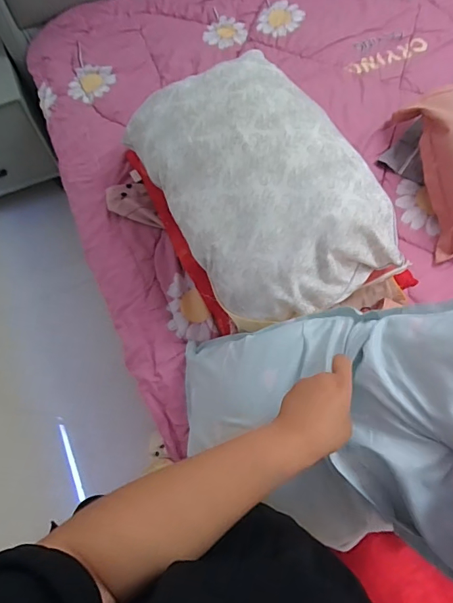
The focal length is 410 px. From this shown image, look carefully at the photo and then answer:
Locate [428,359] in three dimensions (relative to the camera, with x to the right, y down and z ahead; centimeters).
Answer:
(20.7, 6.0, 41.7)

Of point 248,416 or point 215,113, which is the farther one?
point 215,113

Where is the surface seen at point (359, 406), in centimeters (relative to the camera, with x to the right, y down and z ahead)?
(15.0, 11.9, 45.9)

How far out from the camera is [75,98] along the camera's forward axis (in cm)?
110.4

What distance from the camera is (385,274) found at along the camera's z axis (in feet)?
2.488

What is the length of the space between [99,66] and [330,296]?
944 millimetres

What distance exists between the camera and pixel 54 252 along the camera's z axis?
1789 millimetres

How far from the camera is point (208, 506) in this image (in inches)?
12.89

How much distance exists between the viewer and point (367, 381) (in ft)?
1.506

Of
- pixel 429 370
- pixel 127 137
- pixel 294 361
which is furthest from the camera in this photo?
pixel 127 137

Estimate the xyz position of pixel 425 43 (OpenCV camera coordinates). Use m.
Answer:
(0.563, -0.728, 1.178)

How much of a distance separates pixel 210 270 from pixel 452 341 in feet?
1.358

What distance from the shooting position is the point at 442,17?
47.76 inches

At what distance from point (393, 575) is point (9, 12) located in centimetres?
159.6

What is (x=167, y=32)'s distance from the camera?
120.8cm

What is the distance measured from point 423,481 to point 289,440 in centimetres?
16.5

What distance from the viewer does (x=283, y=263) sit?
0.675 m

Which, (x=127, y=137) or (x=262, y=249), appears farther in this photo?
(x=127, y=137)

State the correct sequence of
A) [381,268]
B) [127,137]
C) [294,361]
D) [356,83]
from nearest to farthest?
[294,361] < [381,268] < [127,137] < [356,83]

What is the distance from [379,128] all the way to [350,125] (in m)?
0.073

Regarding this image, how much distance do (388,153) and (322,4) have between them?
568 mm

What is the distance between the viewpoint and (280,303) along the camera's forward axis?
690 mm
